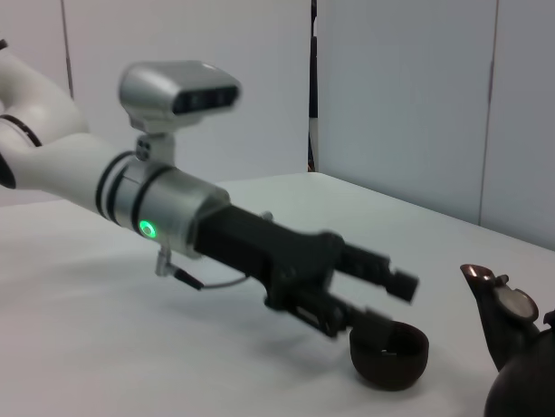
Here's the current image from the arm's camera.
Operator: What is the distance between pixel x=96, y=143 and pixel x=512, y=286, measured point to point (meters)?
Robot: 0.392 meters.
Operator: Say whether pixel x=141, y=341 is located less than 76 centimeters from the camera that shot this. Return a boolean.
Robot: True
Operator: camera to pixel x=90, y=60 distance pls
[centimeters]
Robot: 79.5 centimeters.
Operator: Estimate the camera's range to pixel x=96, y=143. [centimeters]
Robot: 43.3 centimeters.
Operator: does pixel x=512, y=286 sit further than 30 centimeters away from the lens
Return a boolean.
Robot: True
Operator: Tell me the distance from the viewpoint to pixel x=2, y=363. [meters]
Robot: 0.390 meters.
